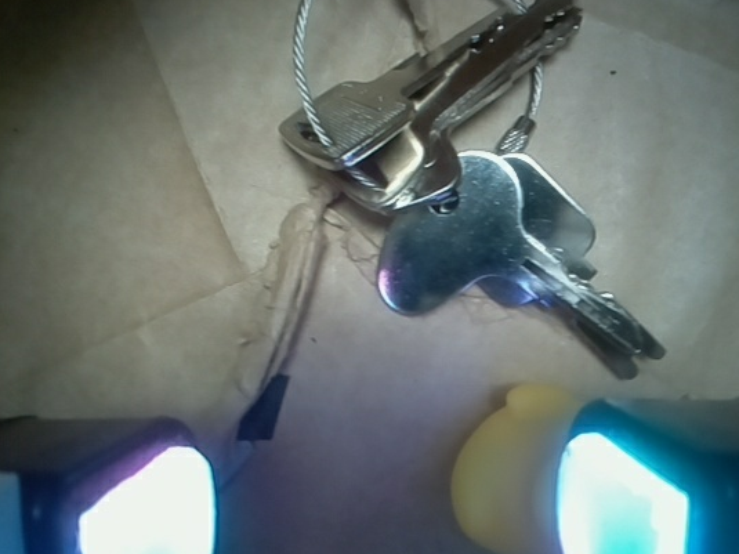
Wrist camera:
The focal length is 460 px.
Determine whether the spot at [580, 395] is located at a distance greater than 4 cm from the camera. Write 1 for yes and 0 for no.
1
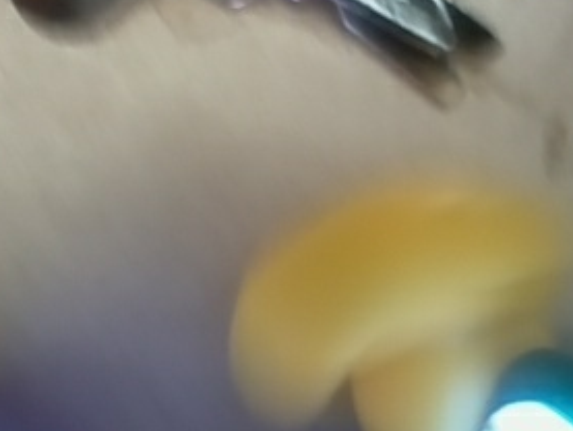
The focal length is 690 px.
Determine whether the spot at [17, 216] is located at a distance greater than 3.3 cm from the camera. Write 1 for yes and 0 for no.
1
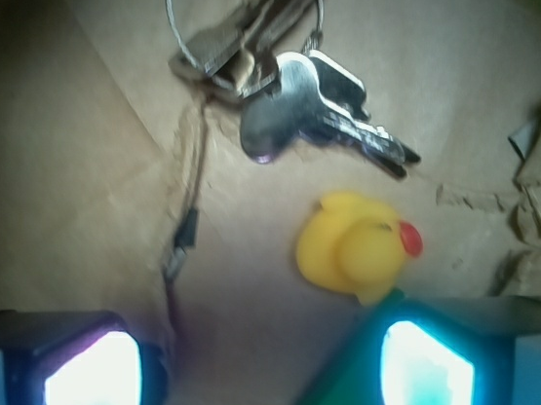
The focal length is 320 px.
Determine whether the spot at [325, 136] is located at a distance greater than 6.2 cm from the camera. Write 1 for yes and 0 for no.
1
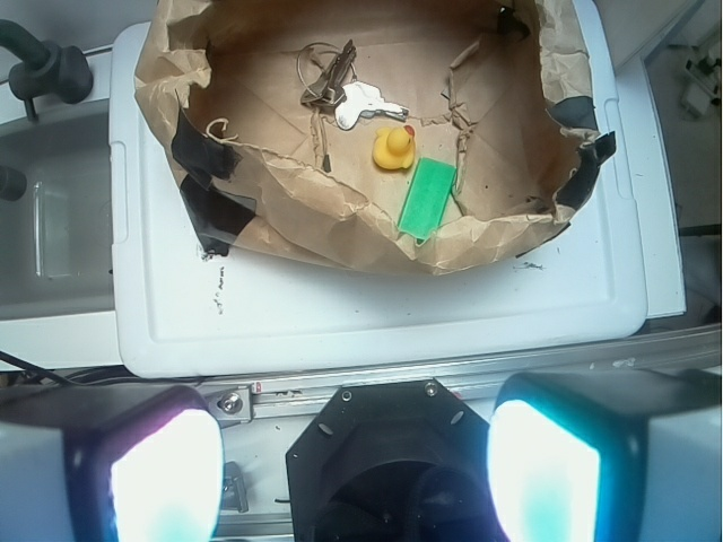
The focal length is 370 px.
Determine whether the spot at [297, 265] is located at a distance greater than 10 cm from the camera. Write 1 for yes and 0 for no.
1
